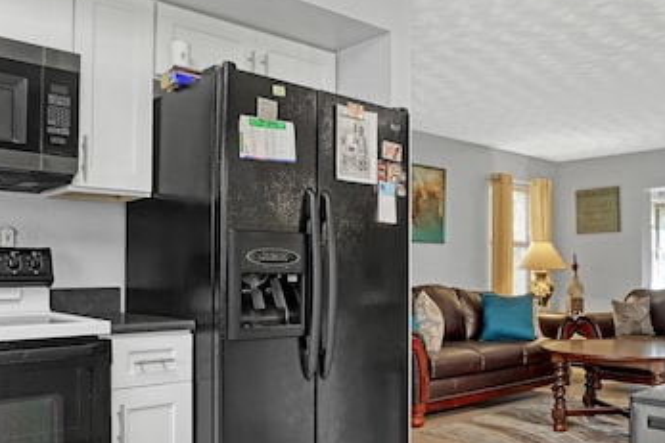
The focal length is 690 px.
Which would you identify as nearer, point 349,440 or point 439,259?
point 349,440

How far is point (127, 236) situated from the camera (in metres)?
2.89

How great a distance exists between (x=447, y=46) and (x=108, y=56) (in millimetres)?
2410

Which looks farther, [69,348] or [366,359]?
[366,359]

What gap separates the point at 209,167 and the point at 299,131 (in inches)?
15.1

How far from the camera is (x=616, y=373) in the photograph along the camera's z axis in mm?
5161

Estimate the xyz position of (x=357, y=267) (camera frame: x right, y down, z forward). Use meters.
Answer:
(0.10, 0.19, 2.75)

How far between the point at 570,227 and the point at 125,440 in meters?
7.26

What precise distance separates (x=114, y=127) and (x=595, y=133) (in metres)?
5.56

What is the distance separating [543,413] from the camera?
16.9 ft

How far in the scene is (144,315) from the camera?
106 inches

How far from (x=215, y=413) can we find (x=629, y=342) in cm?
403

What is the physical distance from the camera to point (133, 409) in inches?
90.3

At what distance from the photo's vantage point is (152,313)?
269 centimetres

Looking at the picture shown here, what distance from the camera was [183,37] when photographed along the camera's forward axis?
2.85m

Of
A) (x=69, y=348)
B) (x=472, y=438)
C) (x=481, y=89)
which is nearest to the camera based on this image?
(x=69, y=348)

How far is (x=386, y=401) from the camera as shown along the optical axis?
2.82 meters

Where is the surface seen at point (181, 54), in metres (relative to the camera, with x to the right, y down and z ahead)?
(-0.59, -0.65, 2.74)

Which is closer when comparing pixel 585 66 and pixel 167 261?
pixel 167 261

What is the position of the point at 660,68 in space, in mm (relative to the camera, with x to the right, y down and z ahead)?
(2283, -1062, 4786)

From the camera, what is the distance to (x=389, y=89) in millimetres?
3187

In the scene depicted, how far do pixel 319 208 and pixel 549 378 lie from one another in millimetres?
4019

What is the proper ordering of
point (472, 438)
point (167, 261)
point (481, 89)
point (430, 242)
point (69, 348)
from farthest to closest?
1. point (430, 242)
2. point (481, 89)
3. point (472, 438)
4. point (167, 261)
5. point (69, 348)
